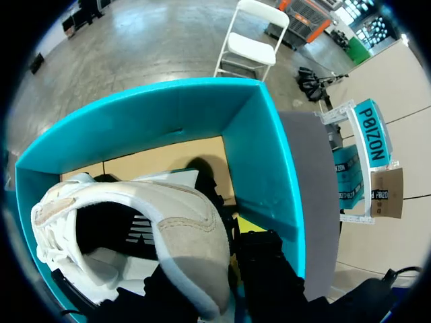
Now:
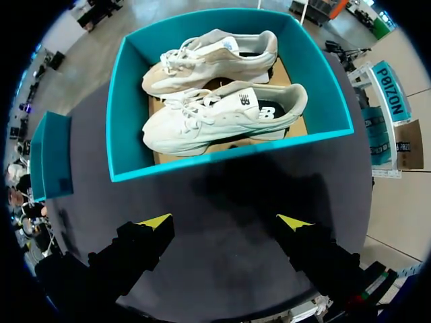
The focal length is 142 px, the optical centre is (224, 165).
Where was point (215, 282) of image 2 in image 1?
out of view
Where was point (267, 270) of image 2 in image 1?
out of view
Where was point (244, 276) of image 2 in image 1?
out of view
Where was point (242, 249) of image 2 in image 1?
out of view
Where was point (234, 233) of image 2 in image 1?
out of view
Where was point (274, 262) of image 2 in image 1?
out of view
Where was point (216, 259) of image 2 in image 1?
out of view
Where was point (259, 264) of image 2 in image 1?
out of view
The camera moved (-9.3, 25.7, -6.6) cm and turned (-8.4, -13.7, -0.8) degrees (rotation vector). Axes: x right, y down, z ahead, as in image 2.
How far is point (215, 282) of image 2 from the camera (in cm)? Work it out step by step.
Same point in image 1: out of view, so can't triangulate
Estimated depth ≈ 29.1 cm
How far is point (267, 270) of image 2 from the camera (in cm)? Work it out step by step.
Same point in image 1: out of view, so can't triangulate
Estimated depth ≈ 29.4 cm
